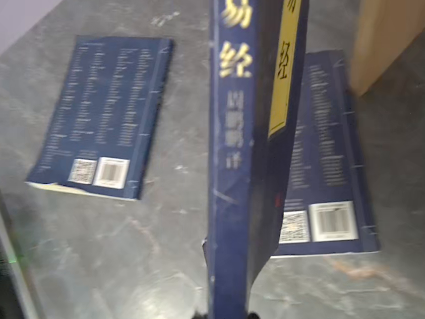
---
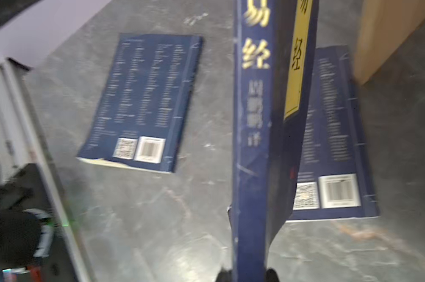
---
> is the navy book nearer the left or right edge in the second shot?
Left
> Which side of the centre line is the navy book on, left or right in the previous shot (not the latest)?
Left
